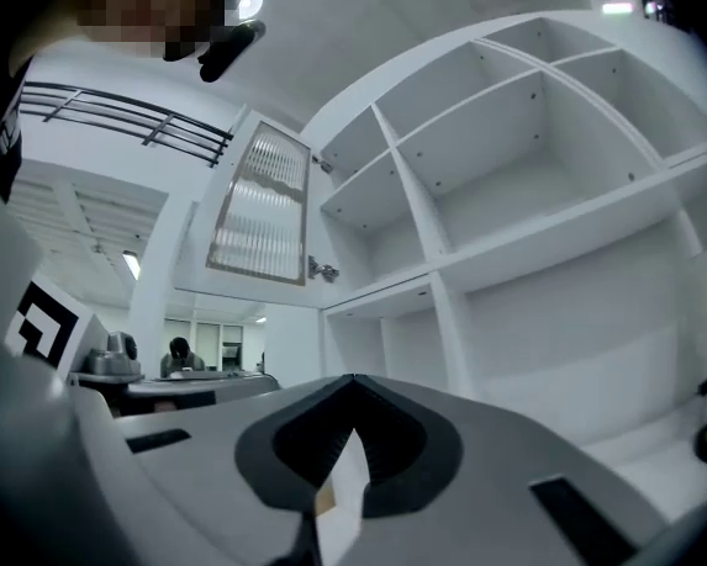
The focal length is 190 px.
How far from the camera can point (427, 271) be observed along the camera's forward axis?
10.58 inches

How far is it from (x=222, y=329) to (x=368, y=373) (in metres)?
7.149

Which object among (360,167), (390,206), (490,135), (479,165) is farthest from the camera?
(360,167)

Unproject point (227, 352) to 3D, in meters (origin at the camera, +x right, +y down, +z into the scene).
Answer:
(-4.435, 2.416, 5.608)

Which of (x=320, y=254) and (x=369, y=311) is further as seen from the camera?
(x=320, y=254)

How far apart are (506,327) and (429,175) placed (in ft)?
1.416

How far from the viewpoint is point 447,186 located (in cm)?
48.9

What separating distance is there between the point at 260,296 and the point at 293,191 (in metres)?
0.322

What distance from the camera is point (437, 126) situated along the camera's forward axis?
1.042 ft

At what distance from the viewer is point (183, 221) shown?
1.165 meters

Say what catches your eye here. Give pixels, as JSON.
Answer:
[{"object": "person", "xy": [181, 354]}]

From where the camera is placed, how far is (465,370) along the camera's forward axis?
0.243m

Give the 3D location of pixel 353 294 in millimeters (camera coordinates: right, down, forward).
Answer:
(0, 22, 369)

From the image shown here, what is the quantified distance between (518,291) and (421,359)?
0.301 metres

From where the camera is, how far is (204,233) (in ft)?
0.948

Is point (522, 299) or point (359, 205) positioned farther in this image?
point (359, 205)

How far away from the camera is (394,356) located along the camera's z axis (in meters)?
0.531

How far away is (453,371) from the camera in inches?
8.90
